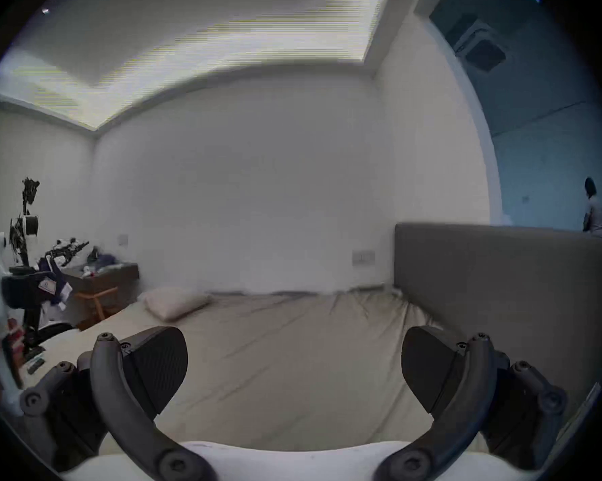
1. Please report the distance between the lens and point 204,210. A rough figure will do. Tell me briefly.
The distance from the camera to point 204,210 is 1.3 m.
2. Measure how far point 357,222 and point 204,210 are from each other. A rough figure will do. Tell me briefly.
distance from point 357,222 to point 204,210 is roughly 1.1 m
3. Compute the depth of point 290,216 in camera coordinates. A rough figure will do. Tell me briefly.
Point 290,216 appears at a camera distance of 1.3 m.
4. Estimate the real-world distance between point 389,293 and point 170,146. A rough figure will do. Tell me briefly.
Taking depth into account, point 389,293 and point 170,146 are 2.1 m apart.
